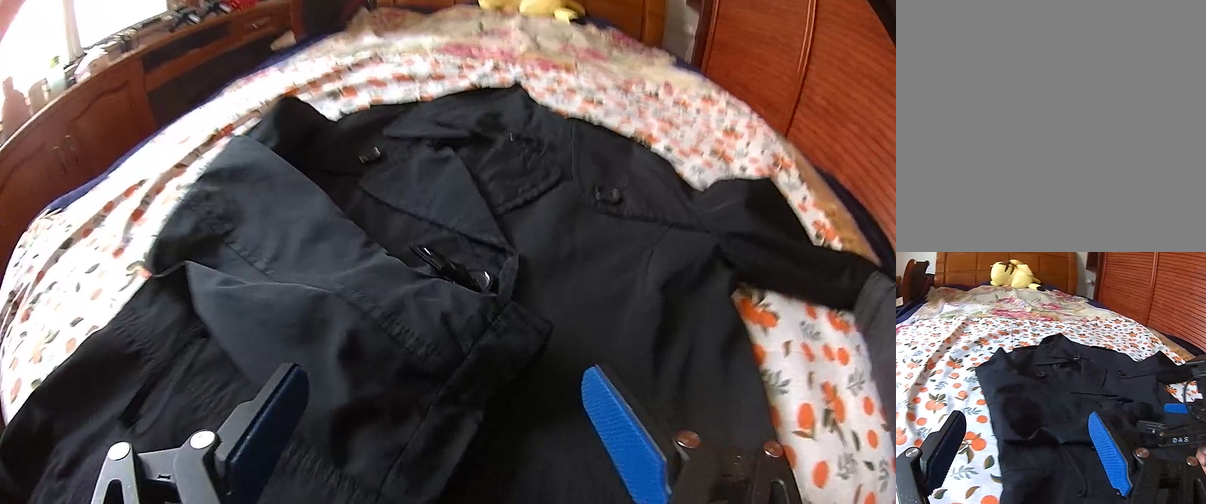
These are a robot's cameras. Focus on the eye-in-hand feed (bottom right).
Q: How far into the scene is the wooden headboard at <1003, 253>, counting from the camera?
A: around 59in
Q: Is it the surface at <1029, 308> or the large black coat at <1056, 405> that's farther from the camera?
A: the surface at <1029, 308>
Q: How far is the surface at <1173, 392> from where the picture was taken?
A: around 19in
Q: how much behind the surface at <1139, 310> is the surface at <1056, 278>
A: around 22in
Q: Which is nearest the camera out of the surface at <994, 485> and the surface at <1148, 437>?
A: the surface at <994, 485>
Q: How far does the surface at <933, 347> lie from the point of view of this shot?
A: around 20in
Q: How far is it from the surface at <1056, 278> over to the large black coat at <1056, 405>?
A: around 69in
